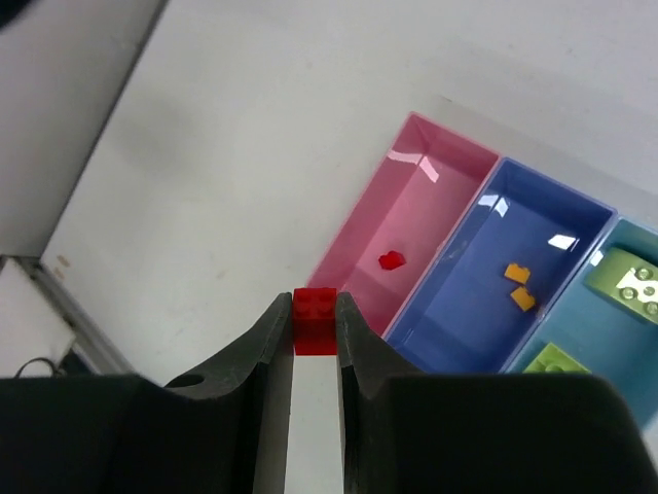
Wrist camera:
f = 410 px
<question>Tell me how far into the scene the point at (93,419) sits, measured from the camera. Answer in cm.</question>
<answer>3.2cm or so.</answer>
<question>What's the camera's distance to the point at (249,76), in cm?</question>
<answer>Roughly 45.1cm.</answer>
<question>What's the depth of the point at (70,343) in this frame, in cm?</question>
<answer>Somewhere near 52.4cm.</answer>
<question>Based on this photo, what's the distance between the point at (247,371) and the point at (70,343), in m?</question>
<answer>Around 0.559m, point to point.</answer>
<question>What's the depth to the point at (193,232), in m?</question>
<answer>Its depth is about 0.460m.</answer>
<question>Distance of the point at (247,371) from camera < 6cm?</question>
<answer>no</answer>
